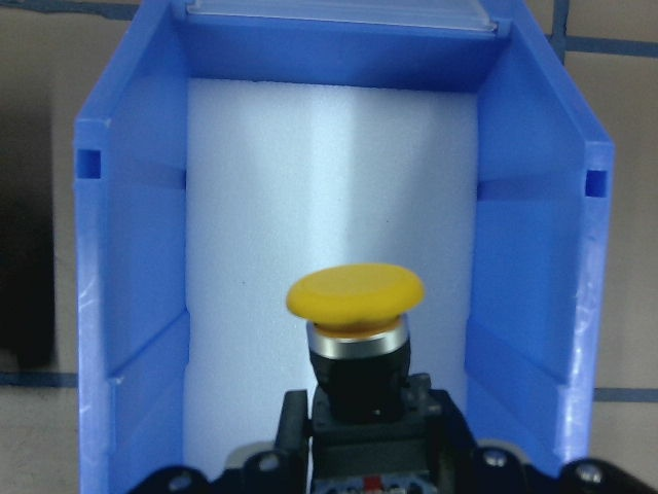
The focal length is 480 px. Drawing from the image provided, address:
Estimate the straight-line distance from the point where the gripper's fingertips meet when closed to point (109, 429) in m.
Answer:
0.10

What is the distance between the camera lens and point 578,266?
0.621 feet

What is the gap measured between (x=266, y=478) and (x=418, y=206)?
8.26 inches

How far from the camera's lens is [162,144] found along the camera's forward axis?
9.24 inches

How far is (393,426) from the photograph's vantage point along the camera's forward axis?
5.15 inches

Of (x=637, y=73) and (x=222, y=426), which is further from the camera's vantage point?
(x=637, y=73)

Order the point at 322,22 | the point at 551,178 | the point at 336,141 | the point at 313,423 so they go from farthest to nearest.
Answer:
the point at 336,141 → the point at 322,22 → the point at 551,178 → the point at 313,423

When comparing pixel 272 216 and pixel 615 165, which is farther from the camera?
pixel 615 165

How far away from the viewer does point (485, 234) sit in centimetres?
27.6

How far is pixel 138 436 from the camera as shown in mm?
211

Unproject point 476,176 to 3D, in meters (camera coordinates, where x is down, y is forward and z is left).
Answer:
(-0.043, 0.288, -0.088)

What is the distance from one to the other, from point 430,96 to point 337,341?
0.20 m

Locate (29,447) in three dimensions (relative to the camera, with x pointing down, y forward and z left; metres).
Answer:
(0.135, 0.321, 0.204)

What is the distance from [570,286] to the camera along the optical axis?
19.4cm

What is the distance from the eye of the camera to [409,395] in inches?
5.82

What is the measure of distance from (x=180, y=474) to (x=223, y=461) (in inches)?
8.15

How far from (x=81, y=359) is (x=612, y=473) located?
0.559 ft

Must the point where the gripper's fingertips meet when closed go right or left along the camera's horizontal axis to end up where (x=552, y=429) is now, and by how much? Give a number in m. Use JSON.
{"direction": "right", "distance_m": 0.082}

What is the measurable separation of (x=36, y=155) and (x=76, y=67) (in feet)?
0.20

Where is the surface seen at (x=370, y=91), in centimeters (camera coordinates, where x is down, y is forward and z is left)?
(-9.2, 28.3, -2.3)

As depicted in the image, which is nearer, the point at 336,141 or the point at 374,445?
the point at 374,445

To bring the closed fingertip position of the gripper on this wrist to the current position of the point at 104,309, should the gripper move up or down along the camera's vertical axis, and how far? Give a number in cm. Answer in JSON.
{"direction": "up", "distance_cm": 3.5}

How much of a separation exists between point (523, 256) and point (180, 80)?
0.660 feet

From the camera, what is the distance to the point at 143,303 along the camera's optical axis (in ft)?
0.71

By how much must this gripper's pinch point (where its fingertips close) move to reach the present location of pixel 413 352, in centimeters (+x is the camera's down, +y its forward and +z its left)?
(0.7, 13.5, -3.9)

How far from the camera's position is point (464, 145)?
0.29 metres

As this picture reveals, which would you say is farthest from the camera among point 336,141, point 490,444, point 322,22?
point 336,141
